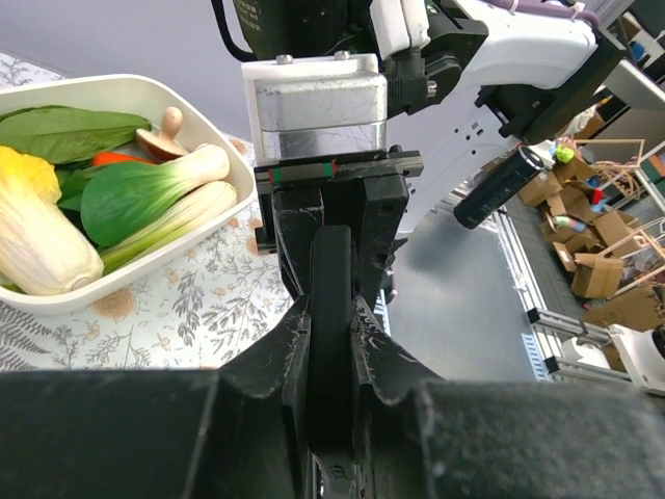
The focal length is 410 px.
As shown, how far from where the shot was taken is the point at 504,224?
3.470 ft

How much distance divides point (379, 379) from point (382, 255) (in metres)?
0.136

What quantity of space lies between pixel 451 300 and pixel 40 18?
0.838 meters

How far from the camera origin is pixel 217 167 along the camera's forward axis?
581mm

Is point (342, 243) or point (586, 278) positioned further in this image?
point (586, 278)

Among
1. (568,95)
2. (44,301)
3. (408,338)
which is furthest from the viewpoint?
(408,338)

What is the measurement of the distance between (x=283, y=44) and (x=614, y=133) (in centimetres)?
491.0

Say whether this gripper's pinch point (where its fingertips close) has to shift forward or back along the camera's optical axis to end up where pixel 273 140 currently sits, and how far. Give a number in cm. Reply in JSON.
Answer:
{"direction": "back", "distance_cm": 2.0}

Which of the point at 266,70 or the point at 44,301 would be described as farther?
the point at 44,301

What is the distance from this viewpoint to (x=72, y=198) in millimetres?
456

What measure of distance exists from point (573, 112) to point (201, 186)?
18.51 inches

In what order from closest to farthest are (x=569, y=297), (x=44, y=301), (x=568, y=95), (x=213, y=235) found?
(x=44, y=301) < (x=568, y=95) < (x=213, y=235) < (x=569, y=297)

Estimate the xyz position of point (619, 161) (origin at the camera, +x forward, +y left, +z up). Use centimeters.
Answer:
(383.9, -273.9, 87.8)

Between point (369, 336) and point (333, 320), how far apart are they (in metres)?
0.017

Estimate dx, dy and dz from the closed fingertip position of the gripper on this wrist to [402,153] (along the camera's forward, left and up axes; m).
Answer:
(0.047, -0.035, 0.068)

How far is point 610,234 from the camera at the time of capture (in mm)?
3085

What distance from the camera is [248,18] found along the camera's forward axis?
0.619ft

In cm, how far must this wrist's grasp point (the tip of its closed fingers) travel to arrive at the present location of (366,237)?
5.7

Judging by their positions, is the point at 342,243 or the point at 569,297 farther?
the point at 569,297

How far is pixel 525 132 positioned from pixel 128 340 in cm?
49.9

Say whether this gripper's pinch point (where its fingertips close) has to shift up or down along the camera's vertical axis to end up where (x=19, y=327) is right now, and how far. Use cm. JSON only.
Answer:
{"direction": "down", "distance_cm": 5.8}

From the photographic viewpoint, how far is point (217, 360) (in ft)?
1.631

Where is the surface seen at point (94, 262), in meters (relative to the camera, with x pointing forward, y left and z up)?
(0.408, 0.244, -0.009)

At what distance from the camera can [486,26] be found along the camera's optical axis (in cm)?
27.2

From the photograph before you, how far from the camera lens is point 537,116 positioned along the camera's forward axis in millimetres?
420

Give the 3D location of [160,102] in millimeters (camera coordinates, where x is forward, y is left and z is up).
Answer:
(615, 265, 231)

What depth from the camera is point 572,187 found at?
10.540ft
